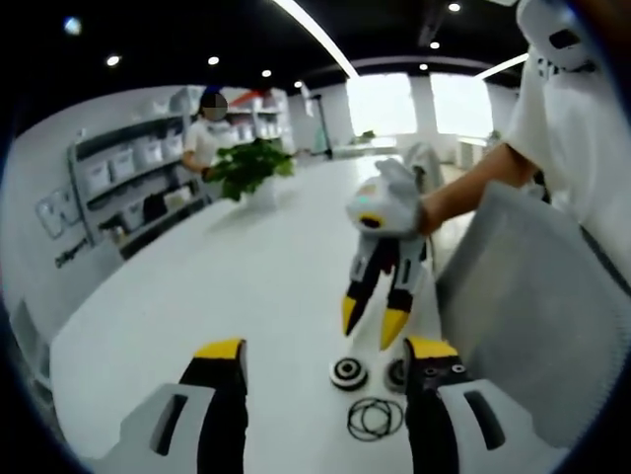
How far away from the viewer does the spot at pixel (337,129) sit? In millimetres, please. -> 4552
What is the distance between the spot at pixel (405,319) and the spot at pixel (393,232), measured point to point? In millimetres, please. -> 93
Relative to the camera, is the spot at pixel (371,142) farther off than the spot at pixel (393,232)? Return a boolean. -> True
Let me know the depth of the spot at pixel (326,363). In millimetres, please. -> 227
